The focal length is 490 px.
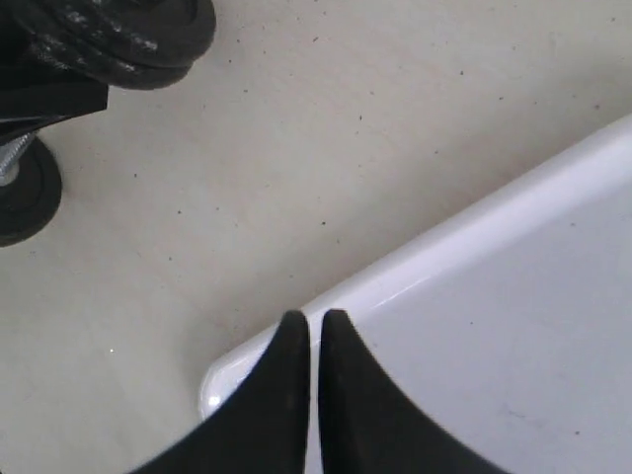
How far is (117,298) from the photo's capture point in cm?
30.5

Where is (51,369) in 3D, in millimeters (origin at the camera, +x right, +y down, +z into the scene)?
(-181, 106, 340)

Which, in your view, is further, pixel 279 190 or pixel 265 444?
pixel 279 190

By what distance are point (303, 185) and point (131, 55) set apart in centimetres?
10.3

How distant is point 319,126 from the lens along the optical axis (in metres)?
0.231

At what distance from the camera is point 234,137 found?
10.08 inches

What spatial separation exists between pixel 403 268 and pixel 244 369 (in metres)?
0.104

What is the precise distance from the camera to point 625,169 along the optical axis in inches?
6.73

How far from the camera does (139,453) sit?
0.301m

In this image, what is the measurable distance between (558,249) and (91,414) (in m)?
0.298

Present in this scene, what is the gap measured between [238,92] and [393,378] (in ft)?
0.524

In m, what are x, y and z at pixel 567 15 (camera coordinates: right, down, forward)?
(0.092, -0.073, 0.179)

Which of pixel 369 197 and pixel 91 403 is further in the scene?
pixel 91 403

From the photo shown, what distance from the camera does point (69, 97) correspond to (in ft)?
0.579

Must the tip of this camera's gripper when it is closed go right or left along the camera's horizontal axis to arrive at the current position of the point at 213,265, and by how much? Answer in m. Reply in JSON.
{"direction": "left", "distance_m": 0.055}

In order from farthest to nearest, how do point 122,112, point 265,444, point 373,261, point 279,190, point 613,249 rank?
point 122,112
point 279,190
point 373,261
point 613,249
point 265,444

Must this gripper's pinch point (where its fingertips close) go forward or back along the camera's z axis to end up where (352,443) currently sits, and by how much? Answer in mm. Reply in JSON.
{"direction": "back", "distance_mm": 55}

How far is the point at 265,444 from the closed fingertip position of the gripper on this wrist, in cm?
5.6

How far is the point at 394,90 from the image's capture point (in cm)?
21.2

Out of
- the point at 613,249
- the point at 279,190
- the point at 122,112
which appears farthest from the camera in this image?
the point at 122,112

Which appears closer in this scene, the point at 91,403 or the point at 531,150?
the point at 531,150

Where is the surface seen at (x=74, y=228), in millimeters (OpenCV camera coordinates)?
(-157, 8, 322)

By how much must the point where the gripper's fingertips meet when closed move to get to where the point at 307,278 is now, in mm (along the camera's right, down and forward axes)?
(-3, -1, 118)

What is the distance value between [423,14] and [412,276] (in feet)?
0.361

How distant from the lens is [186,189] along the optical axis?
274 mm

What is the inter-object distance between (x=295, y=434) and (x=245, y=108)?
0.206 m

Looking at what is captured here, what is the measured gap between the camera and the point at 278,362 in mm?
90
